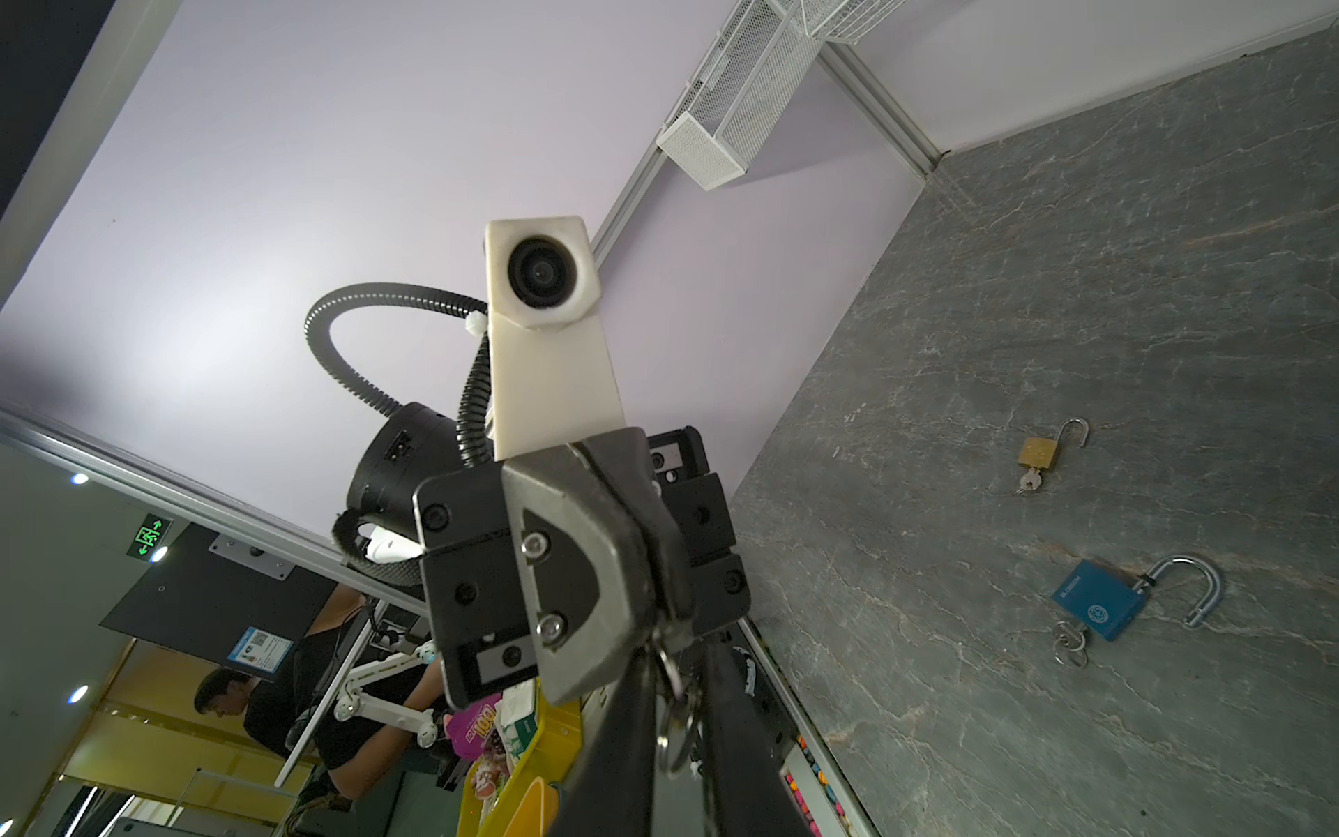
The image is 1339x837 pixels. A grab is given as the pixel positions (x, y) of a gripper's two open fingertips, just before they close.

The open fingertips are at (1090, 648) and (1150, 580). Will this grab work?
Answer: Yes

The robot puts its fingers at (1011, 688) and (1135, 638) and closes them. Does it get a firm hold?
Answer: No

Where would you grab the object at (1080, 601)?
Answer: [[1072, 634], [1128, 567]]

